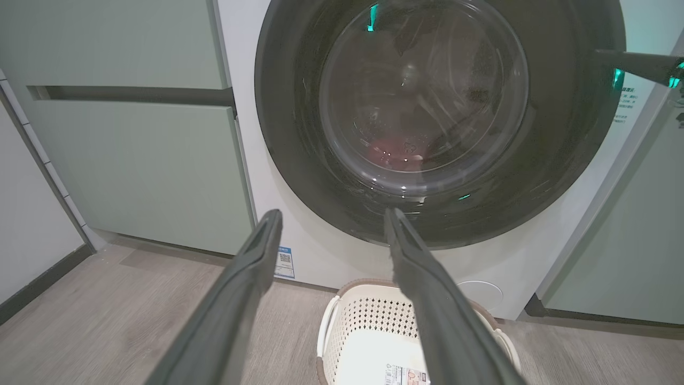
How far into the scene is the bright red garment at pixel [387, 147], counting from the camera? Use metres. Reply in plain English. The z-distance from the camera to the bright red garment at pixel [387, 147] is 0.457 metres.
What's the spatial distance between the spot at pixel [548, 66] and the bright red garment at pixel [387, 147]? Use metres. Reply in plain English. In the real scene, the spot at pixel [548, 66] and the bright red garment at pixel [387, 147] are separated by 0.238 metres, point to point.
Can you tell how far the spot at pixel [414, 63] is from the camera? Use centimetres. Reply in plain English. The estimated depth of the spot at pixel [414, 63] from the camera is 37.5 centimetres.
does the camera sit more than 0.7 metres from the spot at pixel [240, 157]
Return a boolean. False
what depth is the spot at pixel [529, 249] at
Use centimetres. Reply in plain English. The depth of the spot at pixel [529, 249] is 46.7 centimetres.
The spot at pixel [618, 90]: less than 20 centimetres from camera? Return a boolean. False
